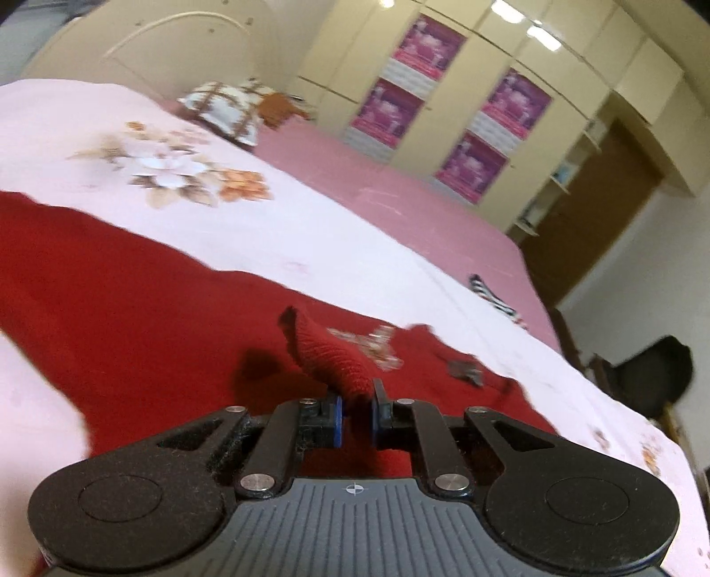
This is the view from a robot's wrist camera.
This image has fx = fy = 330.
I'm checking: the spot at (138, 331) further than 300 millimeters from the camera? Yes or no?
no
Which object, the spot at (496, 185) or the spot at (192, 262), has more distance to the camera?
As for the spot at (496, 185) and the spot at (192, 262), the farther away is the spot at (496, 185).
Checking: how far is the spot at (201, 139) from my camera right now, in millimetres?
The spot at (201, 139) lies at roughly 389 millimeters from the camera.
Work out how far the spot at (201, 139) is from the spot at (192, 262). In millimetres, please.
The distance separating the spot at (201, 139) and the spot at (192, 262) is roughly 276 millimeters.
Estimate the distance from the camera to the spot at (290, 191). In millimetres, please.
The camera sees the spot at (290, 191) at a depth of 394 millimeters.
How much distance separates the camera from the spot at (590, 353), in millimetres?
The spot at (590, 353) appears at a camera distance of 2524 millimeters.
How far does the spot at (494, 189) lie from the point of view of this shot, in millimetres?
In this image, the depth of the spot at (494, 189) is roughly 2257 millimeters.
